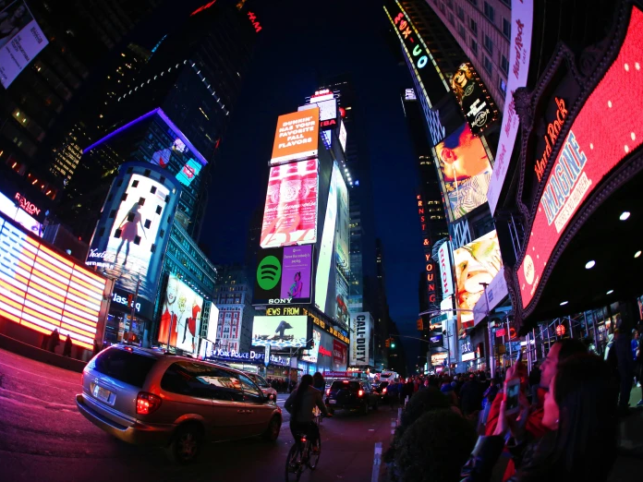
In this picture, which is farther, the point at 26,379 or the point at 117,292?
the point at 117,292

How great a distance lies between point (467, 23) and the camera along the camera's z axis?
3213cm

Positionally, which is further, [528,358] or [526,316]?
[528,358]

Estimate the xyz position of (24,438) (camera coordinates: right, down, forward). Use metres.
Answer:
(-4.85, 3.22, 5.77)

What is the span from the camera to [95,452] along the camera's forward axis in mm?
5935

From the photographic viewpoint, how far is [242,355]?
57.2 m

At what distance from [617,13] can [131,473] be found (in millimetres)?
9620

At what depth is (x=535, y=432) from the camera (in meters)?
2.43

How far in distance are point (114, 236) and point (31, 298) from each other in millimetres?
29951

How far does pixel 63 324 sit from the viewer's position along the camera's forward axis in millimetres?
24868

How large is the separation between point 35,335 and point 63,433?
21527 mm

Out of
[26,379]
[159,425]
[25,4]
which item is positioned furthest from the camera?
[25,4]

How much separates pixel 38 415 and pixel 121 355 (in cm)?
240

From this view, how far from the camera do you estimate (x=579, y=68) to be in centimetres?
700

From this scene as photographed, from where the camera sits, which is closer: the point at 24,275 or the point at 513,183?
the point at 513,183

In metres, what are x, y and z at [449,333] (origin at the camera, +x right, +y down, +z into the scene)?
(21.57, 15.71, 61.23)

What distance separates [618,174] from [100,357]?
9859 millimetres

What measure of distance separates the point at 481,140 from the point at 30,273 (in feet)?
133

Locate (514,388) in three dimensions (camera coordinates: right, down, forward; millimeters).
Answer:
(1394, 1069, 2634)

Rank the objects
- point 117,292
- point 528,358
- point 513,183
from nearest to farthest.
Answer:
1. point 513,183
2. point 528,358
3. point 117,292

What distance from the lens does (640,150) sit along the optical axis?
4.96m

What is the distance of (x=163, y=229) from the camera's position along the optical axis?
55352 mm

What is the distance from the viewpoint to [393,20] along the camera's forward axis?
57.6 meters
